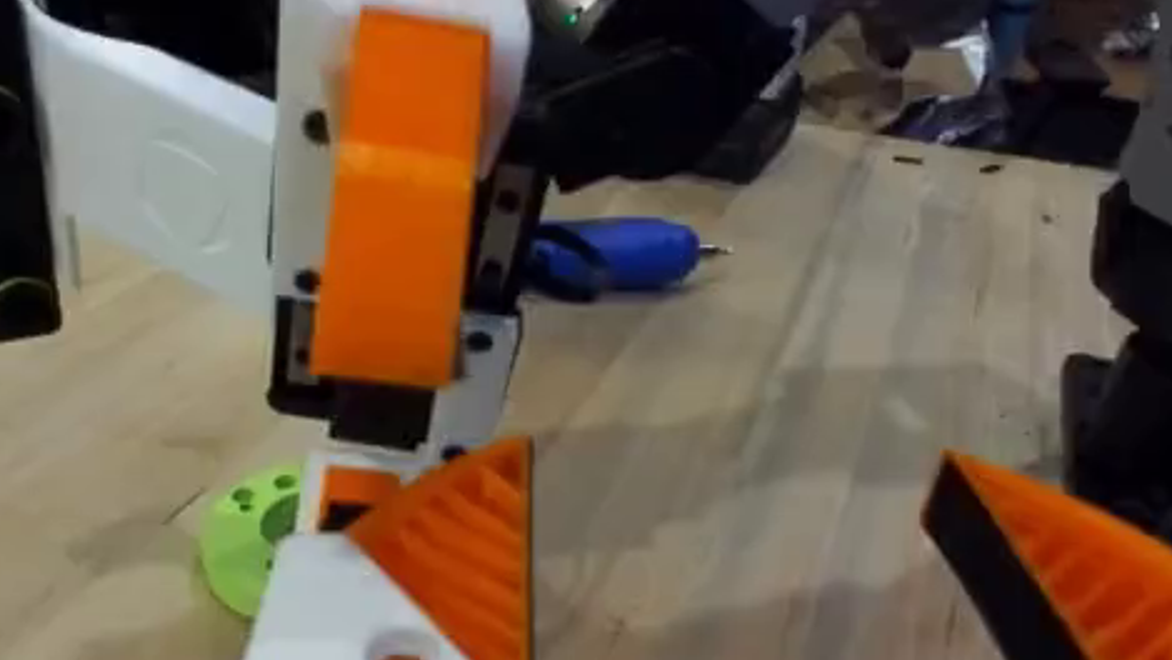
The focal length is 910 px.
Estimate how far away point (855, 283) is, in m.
0.638
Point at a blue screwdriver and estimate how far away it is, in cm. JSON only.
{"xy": [600, 253], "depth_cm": 58.7}
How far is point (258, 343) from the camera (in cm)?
55.3
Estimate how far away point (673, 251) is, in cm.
59.2
